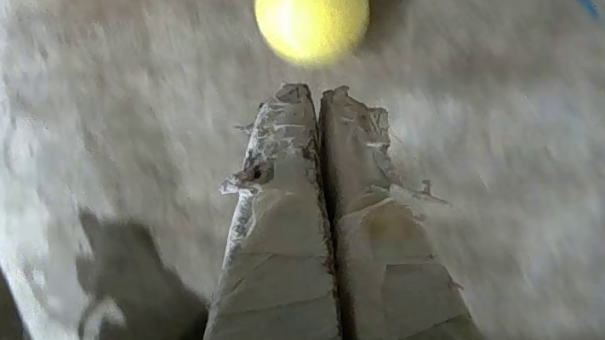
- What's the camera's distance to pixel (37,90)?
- 49.0cm.
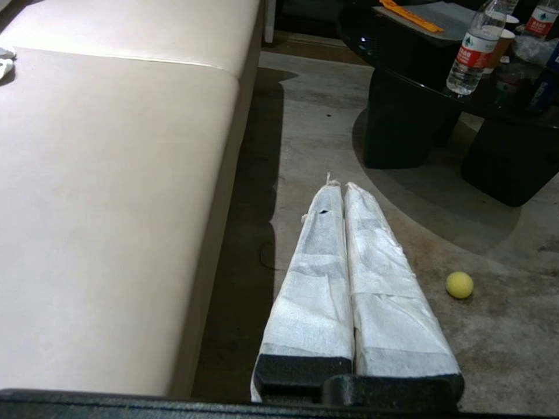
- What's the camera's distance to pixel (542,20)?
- 101.6cm.
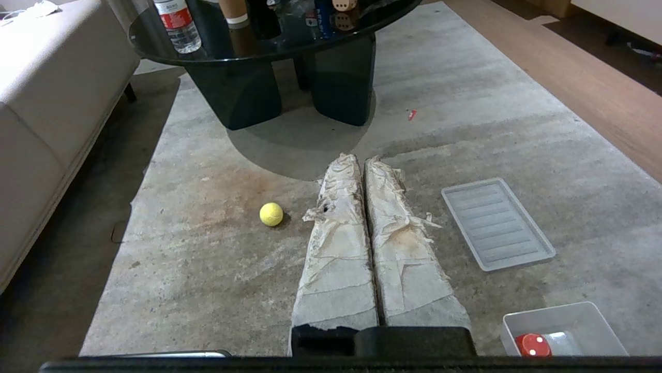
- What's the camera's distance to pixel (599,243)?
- 79.7cm.
